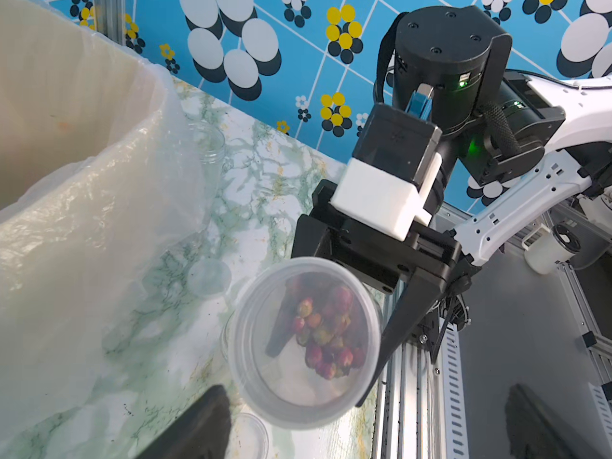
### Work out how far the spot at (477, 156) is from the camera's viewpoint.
Around 24.4 centimetres.

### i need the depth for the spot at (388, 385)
About 48.5 centimetres from the camera.

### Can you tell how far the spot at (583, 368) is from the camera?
The camera is 64.2 centimetres from the spot at (583, 368).

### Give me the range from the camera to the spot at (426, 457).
About 43.4 centimetres.

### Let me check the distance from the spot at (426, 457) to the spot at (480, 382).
Just about 17.8 centimetres.

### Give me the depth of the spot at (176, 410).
Around 39.3 centimetres.

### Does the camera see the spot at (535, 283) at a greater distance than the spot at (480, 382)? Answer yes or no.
Yes

